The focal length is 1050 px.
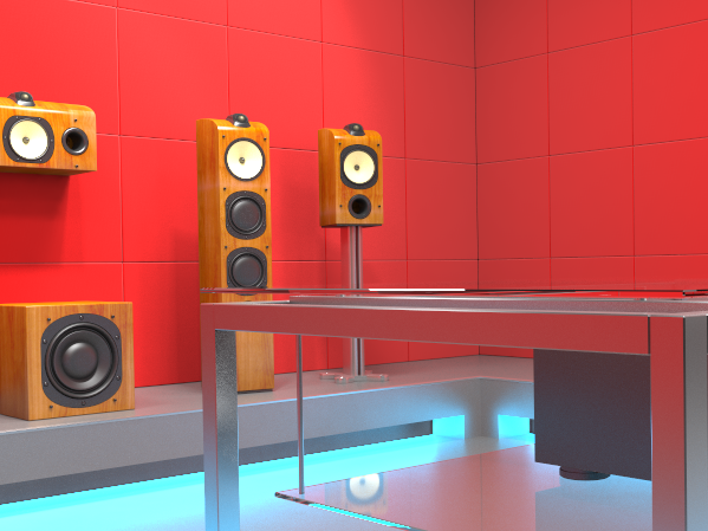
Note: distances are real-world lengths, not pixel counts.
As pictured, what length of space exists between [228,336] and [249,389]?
9.75ft

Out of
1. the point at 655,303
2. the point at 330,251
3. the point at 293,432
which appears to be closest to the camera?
the point at 655,303

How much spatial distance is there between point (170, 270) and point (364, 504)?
3.45 m

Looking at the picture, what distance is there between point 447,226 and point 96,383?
2.34m

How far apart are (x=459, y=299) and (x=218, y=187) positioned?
3.12 meters

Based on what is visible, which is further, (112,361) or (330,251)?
(330,251)

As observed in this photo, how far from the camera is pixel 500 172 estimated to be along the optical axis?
5.34 metres

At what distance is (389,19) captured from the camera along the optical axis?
5.11 meters

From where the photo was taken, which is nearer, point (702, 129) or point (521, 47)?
point (702, 129)

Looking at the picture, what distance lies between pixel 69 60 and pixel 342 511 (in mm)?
3449

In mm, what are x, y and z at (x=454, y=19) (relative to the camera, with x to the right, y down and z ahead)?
(517, -1259, 5390)

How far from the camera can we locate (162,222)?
434 centimetres

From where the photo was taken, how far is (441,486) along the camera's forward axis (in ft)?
3.52

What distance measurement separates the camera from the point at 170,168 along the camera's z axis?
436 centimetres

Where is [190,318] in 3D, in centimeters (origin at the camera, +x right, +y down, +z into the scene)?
(-67, 22, 441)

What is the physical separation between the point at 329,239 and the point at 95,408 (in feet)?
5.47

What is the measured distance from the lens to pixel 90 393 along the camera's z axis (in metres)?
3.47

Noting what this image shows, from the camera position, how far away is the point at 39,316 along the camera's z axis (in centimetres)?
338

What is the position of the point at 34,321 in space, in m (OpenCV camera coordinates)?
(-0.99, 0.18, 3.37)

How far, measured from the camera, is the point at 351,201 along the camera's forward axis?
4.26 meters

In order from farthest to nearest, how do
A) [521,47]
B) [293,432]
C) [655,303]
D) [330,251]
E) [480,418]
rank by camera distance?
[521,47] > [330,251] > [480,418] > [293,432] > [655,303]

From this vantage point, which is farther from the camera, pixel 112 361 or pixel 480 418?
pixel 480 418

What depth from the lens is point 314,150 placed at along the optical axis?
15.8ft
